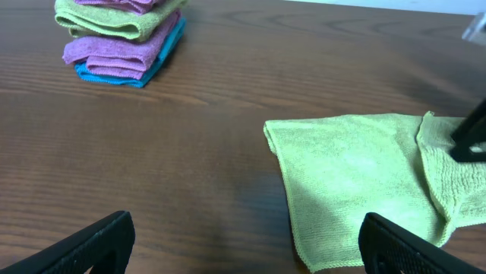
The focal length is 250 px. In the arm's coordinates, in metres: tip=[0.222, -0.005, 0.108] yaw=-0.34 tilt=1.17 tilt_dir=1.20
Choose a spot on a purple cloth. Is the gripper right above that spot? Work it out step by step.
Purple cloth: at (117, 57)
Where the gripper would land: below the image
Gap right in the image: about -0.152 m
Gap up in the image: about 0.234 m
Image right, in the arm's axes = (cos(yaw), sin(yaw)) = (cos(-0.34), sin(-0.34)) = (0.943, -0.333)
Image up, in the arm's axes = (-sin(yaw), cos(yaw)) = (0.333, 0.943)
Move = gap right * image right + gap up * image up = -0.152 * (0.943, -0.333) + 0.234 * (0.333, 0.943) = (-0.065, 0.271) m
New position = tip + move = (0.222, -0.005) + (-0.065, 0.271) = (0.157, 0.266) m
Length of the move = sqrt((-0.065)^2 + 0.271^2) = 0.279 m
Lined up (within 0.02 m)? 0.279 >= 0.02, so no
